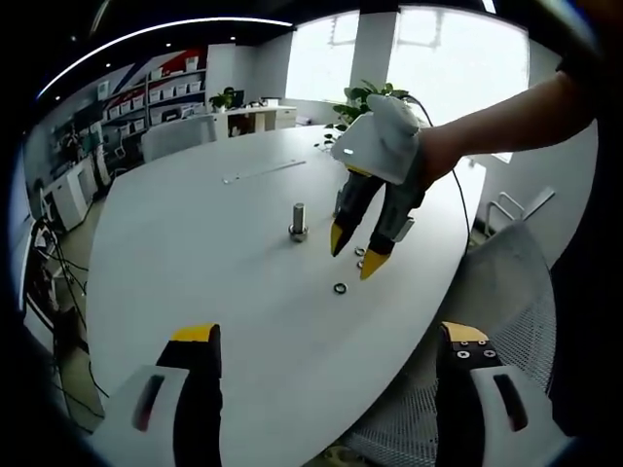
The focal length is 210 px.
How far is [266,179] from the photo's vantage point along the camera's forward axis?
22.05 inches

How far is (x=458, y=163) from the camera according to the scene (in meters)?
1.16

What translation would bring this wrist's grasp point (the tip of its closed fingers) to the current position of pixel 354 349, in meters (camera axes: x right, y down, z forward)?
(0.035, 0.076, 0.106)

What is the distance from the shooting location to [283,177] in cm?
57.6

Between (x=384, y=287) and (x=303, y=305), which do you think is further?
(x=384, y=287)

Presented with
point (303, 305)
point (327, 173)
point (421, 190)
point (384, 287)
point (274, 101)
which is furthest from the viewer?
point (274, 101)

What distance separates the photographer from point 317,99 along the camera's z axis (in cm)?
329.2

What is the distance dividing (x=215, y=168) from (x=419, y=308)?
2.336 ft

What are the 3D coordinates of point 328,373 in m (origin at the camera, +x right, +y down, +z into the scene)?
(0.007, 0.151, 0.196)

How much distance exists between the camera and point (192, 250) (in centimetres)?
31.7

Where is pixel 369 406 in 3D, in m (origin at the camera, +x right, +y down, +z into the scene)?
(0.051, 0.183, 0.166)

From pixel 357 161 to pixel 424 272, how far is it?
0.849ft

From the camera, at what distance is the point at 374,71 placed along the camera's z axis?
2.21 m

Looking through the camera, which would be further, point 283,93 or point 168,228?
point 283,93

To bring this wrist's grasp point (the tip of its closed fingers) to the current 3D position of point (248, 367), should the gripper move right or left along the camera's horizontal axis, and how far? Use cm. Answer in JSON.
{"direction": "left", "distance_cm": 8.7}

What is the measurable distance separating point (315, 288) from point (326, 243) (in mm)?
102

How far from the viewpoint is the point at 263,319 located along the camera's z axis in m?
0.24

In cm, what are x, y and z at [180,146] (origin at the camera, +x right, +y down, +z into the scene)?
(-76.4, -49.5, 83.2)

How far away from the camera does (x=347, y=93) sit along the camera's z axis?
32.97 inches

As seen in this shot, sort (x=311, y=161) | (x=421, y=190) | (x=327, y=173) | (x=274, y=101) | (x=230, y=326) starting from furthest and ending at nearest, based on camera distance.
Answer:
(x=274, y=101), (x=311, y=161), (x=327, y=173), (x=230, y=326), (x=421, y=190)

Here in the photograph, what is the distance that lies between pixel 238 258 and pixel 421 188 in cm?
28.5

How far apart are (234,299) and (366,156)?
24.1cm

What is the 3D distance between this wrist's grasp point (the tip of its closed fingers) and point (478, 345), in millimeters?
86

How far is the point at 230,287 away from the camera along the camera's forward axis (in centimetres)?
27.2

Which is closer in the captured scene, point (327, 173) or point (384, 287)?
point (384, 287)

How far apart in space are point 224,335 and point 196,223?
0.27 m

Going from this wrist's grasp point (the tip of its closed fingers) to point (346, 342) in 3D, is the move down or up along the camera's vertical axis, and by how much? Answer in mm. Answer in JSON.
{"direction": "down", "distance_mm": 69}
